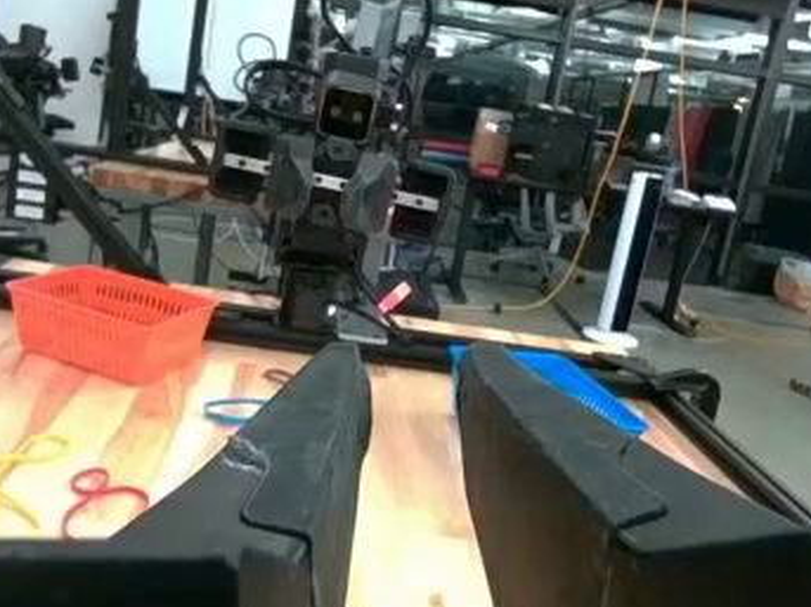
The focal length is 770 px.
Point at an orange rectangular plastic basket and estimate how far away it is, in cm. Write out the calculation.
Location: (119, 324)
Opposite edges: (10, 293), (198, 349)
Size in pixels = √((198 − 10)² + (349 − 293)²) = 196 px
Real size ≈ 16.5 cm
Depth = focal length × real size / size in pixels = 770 × 16.5 / 196 = 64.8 cm
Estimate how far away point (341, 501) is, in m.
0.075
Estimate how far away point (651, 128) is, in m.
4.407
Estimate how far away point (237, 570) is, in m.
0.035
